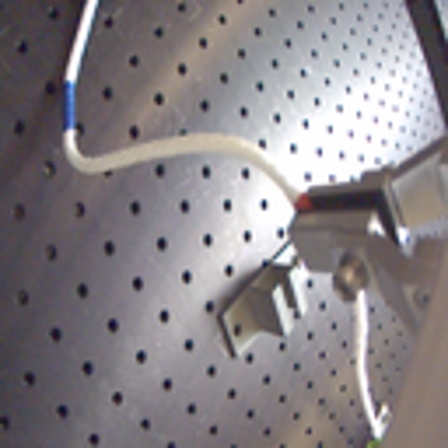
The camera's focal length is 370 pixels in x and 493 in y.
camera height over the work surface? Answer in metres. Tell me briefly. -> The camera is at 0.209 m.
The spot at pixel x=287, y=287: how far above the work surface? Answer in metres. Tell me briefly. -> Its height is 0.022 m.
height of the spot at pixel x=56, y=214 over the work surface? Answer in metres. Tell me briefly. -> It's 0.000 m up.
